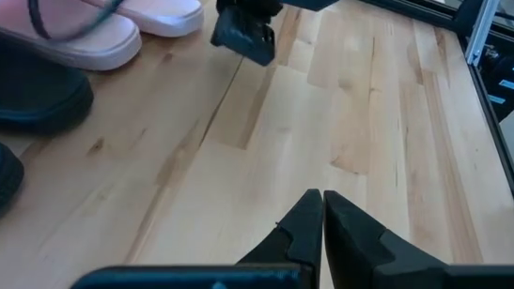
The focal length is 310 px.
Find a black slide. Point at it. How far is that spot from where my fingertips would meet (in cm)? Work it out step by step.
Where the fingertips would meet: pixel (323, 202), depth: about 11.0 cm
Black slide: pixel (7, 166), depth: about 22.6 cm
Ahead = object depth - fingertip depth = 22.6 - 11.0 = 11.6 cm
Right of the fingertips: about -22.6 cm
Down from the fingertips: about -0.6 cm
Total distance = sqrt(ahead^2 + right^2 + down^2) = sqrt(11.6^2 + (-22.6)^2 + (-0.6)^2) = 25.4 cm
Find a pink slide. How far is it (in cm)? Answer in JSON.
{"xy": [163, 10], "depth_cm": 37.9}
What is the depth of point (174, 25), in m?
0.38
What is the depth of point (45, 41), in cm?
30.8
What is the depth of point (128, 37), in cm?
34.1
